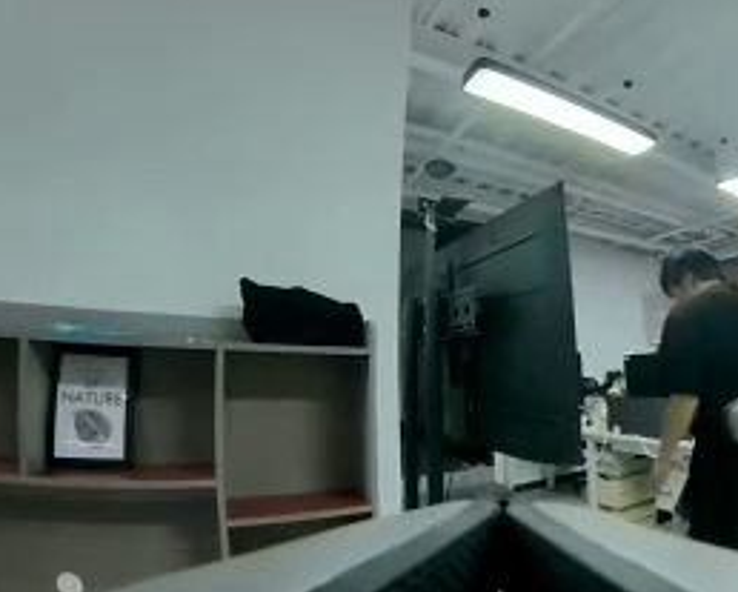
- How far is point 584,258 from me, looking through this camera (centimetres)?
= 415.4
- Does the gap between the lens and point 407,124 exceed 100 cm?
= Yep
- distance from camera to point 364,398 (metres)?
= 0.796
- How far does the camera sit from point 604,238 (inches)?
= 166.0
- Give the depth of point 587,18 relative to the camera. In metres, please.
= 1.731
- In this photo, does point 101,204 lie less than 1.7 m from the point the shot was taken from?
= Yep
